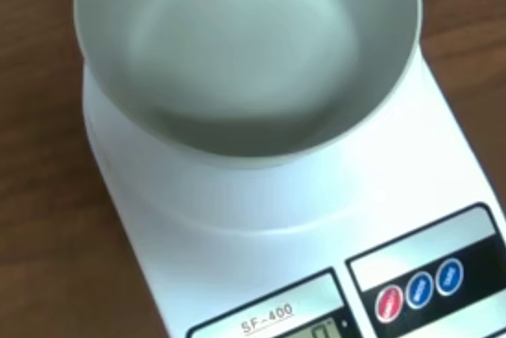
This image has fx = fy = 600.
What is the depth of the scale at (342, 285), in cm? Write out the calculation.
Real span ≈ 15.1 cm
Opposite edges: (146, 277), (464, 138)
Span in the image = √((464 - 146)² + (277 - 138)²) = 347 px
Depth = focal length × real span / span in the image = 600 × 15.1 / 347 = 26.1 cm
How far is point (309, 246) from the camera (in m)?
0.252
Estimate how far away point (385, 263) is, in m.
0.254
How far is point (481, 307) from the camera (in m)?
0.255
